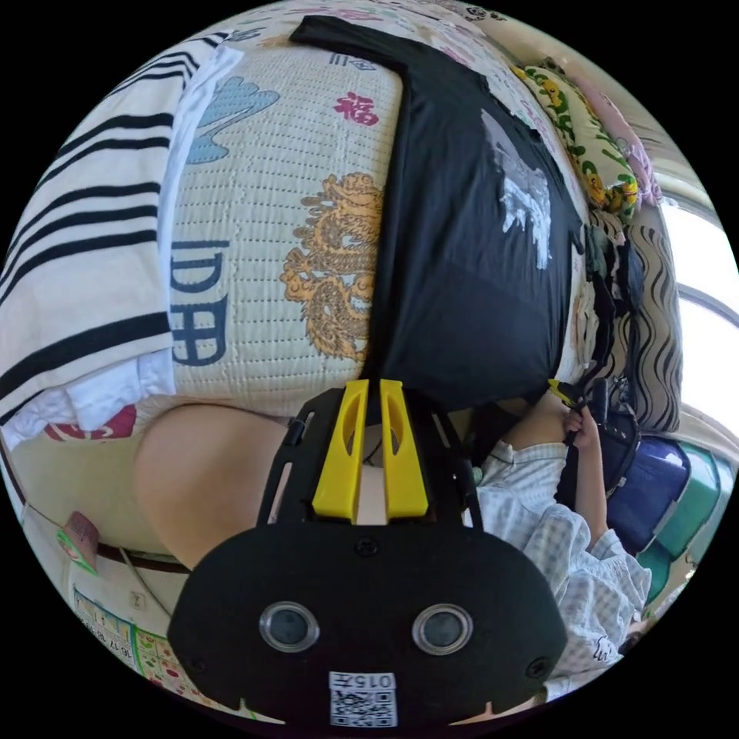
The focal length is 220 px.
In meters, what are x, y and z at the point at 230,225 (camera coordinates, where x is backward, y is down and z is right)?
(-0.103, -0.099, -0.095)

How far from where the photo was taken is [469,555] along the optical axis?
0.04 metres

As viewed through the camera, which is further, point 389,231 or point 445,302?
point 445,302

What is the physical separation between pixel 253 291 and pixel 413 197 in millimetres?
162

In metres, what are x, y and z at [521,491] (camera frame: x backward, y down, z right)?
(-0.297, 0.202, 0.259)

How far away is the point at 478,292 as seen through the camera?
0.23 metres

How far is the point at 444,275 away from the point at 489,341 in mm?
117

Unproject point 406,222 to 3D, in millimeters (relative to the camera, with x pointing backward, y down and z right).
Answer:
(-162, -136, 29)

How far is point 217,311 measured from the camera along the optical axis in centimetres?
11.6

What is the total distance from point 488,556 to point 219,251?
0.637 ft

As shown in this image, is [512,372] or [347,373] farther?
[512,372]

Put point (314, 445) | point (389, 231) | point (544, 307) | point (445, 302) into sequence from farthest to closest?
point (544, 307)
point (445, 302)
point (389, 231)
point (314, 445)

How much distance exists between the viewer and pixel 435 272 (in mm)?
190

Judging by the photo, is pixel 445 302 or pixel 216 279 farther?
pixel 445 302

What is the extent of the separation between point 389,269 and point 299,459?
15.3 centimetres

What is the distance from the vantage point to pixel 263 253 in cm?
12.0

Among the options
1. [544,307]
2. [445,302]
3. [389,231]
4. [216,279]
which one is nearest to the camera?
[216,279]

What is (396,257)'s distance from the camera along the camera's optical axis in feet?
0.55

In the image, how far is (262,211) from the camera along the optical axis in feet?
0.36

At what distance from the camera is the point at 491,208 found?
201mm

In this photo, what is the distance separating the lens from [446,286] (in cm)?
20.1

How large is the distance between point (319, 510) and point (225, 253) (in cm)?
15.3

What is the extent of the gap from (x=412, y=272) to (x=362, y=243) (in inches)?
2.03
